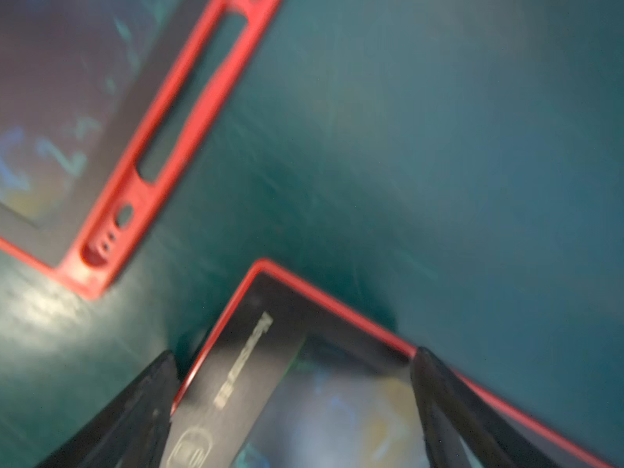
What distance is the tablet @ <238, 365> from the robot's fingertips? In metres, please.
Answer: 0.019
